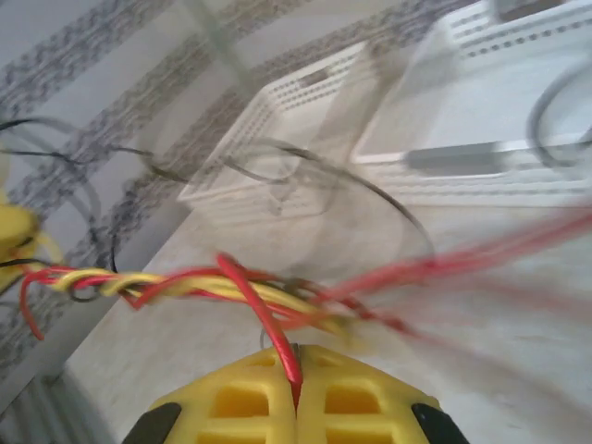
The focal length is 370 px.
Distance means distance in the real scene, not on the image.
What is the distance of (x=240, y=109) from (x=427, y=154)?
663 millimetres

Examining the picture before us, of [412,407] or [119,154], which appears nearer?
[412,407]

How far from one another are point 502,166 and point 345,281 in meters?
0.180

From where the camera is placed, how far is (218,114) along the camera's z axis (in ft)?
2.772

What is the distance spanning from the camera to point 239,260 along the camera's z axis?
519mm

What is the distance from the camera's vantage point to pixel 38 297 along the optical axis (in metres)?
0.620

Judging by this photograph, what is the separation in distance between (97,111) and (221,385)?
0.736 meters

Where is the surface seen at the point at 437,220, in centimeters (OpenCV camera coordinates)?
(14.2, -0.5, 36.7)

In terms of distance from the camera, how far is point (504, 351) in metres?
0.253

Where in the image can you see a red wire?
(264, 310)

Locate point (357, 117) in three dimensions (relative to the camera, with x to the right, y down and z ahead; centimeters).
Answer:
(9.5, -16.7, 56.1)

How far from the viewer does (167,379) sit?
0.428m

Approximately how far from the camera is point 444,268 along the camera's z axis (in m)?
0.325

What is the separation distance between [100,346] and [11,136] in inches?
14.54

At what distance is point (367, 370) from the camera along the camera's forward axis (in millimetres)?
76

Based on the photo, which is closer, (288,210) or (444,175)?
(444,175)

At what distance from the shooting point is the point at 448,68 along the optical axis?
506mm
